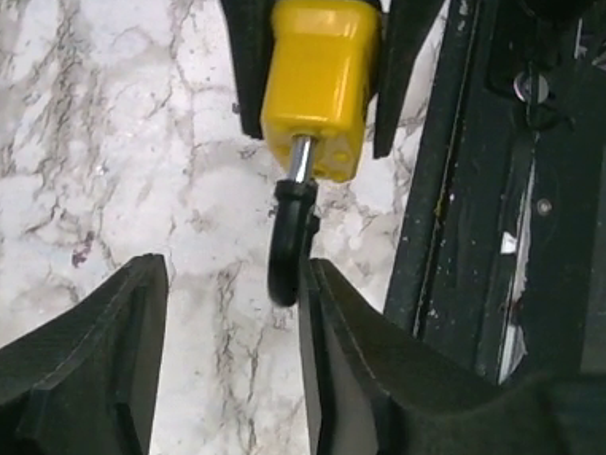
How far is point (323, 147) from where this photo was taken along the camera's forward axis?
6.29 inches

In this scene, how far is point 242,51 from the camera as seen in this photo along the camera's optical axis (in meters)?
0.163

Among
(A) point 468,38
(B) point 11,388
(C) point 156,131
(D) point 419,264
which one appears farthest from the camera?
(A) point 468,38

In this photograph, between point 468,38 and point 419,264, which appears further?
point 468,38

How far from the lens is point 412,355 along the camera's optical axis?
3.47 inches

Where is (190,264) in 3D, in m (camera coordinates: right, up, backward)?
(-0.076, -0.025, -0.416)

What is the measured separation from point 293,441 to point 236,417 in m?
0.041

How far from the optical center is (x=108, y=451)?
3.63 inches

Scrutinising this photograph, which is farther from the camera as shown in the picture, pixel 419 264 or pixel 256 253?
pixel 419 264

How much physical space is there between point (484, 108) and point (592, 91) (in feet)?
0.333

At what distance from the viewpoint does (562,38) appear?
52.1 centimetres

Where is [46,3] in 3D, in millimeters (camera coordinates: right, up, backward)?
(-182, 159, -422)

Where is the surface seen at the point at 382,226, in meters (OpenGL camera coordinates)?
(0.057, 0.001, -0.457)

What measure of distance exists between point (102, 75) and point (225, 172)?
11.0 centimetres

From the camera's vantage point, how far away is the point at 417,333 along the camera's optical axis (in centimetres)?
45.1

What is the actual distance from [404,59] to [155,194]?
11.37 inches

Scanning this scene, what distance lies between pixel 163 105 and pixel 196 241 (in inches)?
3.90

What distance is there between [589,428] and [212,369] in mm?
390

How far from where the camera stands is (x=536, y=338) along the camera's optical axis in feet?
1.540

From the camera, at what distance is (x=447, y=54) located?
0.500 m

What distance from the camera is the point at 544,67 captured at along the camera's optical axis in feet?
1.680

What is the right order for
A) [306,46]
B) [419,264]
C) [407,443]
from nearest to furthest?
[407,443] → [306,46] → [419,264]

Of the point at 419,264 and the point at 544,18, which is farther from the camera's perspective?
the point at 544,18
